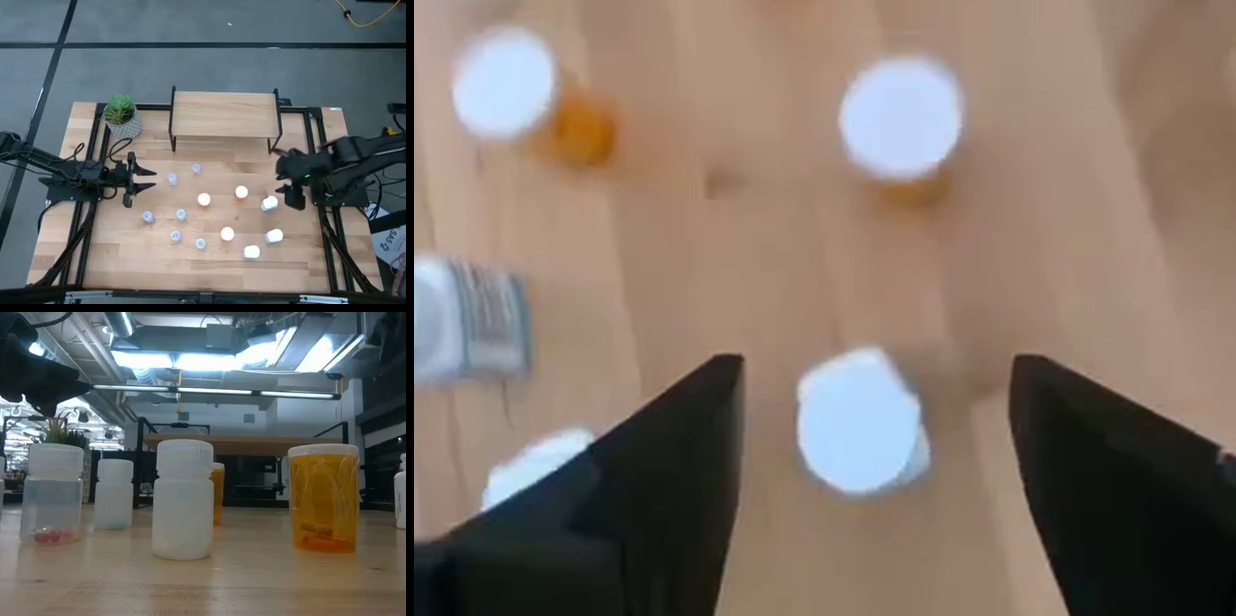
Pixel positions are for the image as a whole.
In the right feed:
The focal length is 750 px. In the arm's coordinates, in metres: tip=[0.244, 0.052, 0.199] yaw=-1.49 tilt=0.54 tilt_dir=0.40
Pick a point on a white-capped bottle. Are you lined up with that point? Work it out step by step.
White-capped bottle: pixel (862, 420)
Going straight down, the gripper lands at: (923, 382)
Error right in the picture ≈ -0.016 m
Error up in the picture ≈ -0.011 m
Picture right, in the arm's axes = (cos(yaw), sin(yaw)) = (cos(-1.49), sin(-1.49)) = (0.081, -0.997)
Picture up, in the arm's axes = (-sin(yaw), cos(yaw)) = (0.997, 0.081)
Move = error right × picture right + error up × picture up = -0.016 × (0.081, -0.997) + (-0.011) × (0.997, 0.081) = (-0.012, 0.015) m
New position = tip + move = (0.244, 0.052) + (-0.012, 0.015) = (0.232, 0.067) m
Length of the move = √((-0.012)² + 0.015²) = 0.019 m
Lined up (within 0.02 m)? 0.019 < 0.02, so yes
